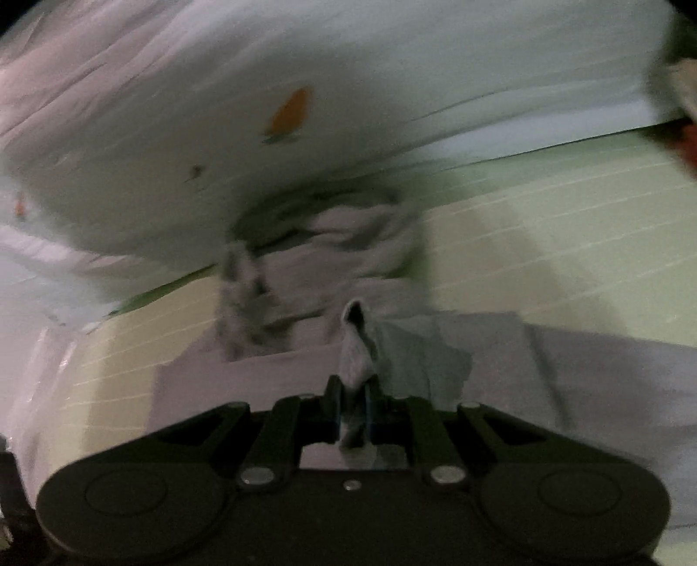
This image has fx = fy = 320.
1. What's the z-distance of the spot at (412,158) from the camera (centimetres)?
Roughly 34 cm.
2. Under 20 cm from the camera, the spot at (177,230)? Answer yes or no.
no
3. Work out how far the spot at (481,78) is from the camera's viewpoint. I need it in centimetres.
Around 23 cm.
4. Could you check if the spot at (434,419) is closer to the camera than 4 cm? Answer yes or no.
no
5. Is the spot at (189,164) more in the foreground than the spot at (619,381)? Answer yes or no.
no
6. Checking: how far is the spot at (467,230) from my camera right now (centimetres)?
29 cm from the camera.
7. How much is the distance from the spot at (434,419) to the spot at (177,230) (centimetres)?
Somewhere around 40 cm.
8. what is distance between the spot at (481,78) and the spot at (412,158)
I need it in centimetres.
About 13 cm, straight-line.
